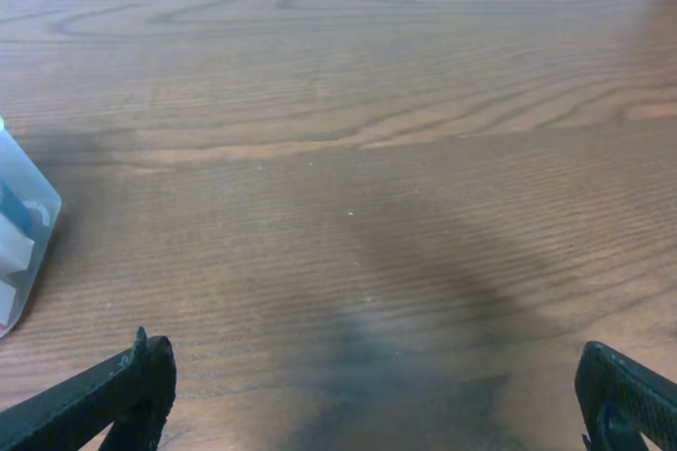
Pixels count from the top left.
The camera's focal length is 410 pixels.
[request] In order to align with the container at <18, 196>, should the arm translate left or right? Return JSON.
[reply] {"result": "left"}
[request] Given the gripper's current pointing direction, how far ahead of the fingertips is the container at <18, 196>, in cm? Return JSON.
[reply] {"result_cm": 14.9}
